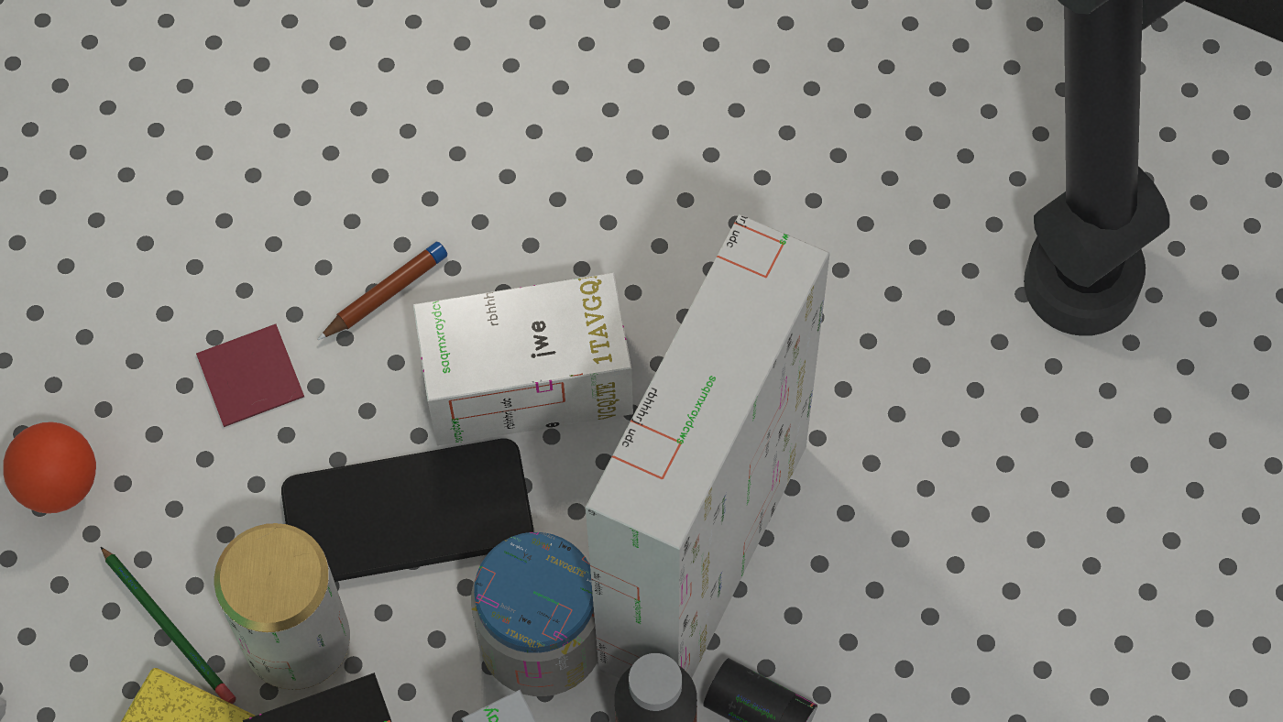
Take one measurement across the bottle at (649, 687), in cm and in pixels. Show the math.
Physical span ≈ 4.5 cm
Edges: (616, 687), (695, 687)
Apparent span = 695 - 616 = 79 px
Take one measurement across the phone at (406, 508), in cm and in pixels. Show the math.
Physical span ≈ 7.3 cm
Edges: (397, 456), (416, 566)
Apparent span = √((416 - 397)² + (566 - 456)²) = 112 px
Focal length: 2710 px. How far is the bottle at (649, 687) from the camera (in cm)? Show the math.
Distance = focal length × physical span / apparent span = 2710 × 4.5 / 79 = 154.4 cm
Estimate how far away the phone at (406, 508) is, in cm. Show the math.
Distance = focal length × physical span / apparent span = 2710 × 7.3 / 112 = 176.6 cm
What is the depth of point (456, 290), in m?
1.763
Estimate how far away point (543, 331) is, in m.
1.669
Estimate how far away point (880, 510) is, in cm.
169.9
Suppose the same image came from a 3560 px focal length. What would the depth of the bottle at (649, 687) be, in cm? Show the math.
Distance = focal length × physical span / apparent span = 3560 × 4.5 / 79 = 202.8 cm
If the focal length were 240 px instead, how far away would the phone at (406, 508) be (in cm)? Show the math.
Distance = focal length × physical span / apparent span = 240 × 7.3 / 112 = 15.6 cm
